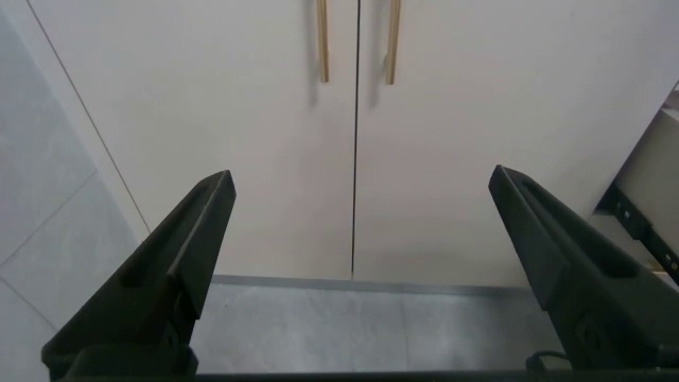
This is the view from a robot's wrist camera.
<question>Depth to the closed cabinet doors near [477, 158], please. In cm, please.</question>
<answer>~55.3 cm</answer>
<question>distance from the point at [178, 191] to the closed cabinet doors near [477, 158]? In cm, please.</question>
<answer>~52.5 cm</answer>
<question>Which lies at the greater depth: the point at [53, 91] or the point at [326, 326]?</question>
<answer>The point at [326, 326]</answer>
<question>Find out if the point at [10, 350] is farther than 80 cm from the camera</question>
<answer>No</answer>
